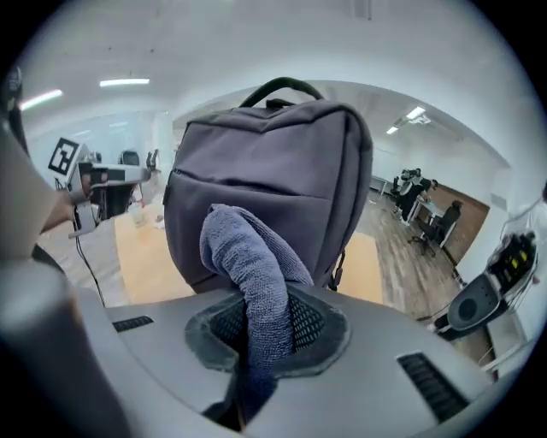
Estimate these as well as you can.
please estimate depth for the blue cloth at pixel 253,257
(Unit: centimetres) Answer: 8.4 cm.
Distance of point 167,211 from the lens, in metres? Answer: 0.164 m.
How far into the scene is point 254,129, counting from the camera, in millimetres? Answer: 160 mm.
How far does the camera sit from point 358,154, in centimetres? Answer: 8.8 cm.
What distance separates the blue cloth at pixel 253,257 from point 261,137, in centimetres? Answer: 14.8 cm.
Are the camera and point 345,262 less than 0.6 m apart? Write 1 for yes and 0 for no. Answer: 1
